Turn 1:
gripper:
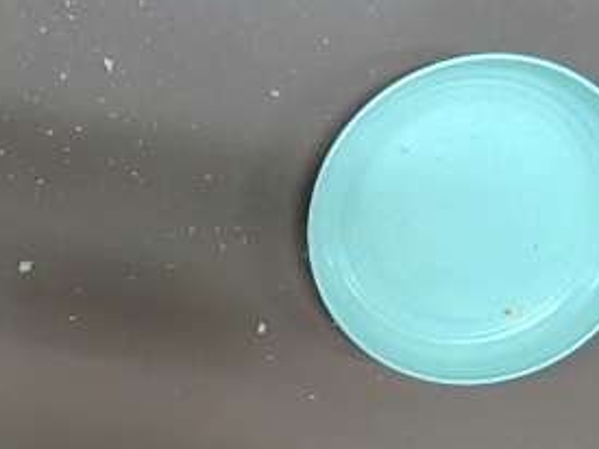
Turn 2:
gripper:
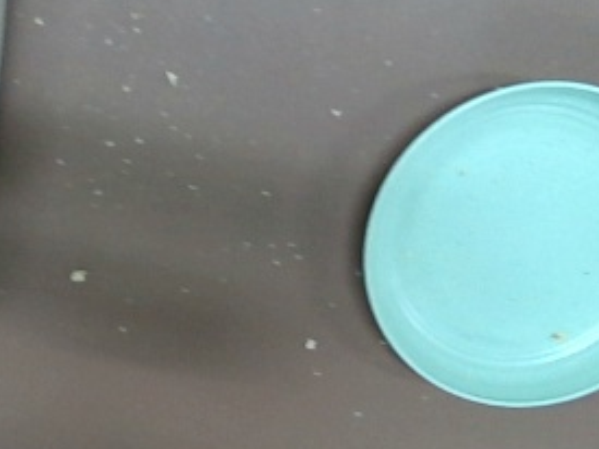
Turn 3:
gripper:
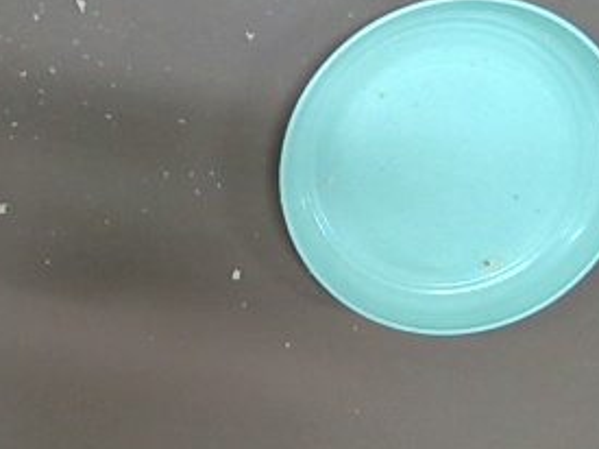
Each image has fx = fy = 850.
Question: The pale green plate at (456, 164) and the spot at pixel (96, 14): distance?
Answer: Best guess: 22.6 centimetres.

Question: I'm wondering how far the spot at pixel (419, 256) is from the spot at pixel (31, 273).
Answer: They're about 23.9 centimetres apart.

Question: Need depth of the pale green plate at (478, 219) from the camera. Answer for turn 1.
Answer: It's roughly 52.6 centimetres from the lens.

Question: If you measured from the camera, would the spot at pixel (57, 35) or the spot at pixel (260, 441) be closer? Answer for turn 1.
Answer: Closer: the spot at pixel (57, 35)

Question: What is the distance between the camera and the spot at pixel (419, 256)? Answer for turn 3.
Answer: The camera is 52.8 centimetres from the spot at pixel (419, 256).

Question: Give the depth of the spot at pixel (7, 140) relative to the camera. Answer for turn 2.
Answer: 47.9 centimetres from the camera.

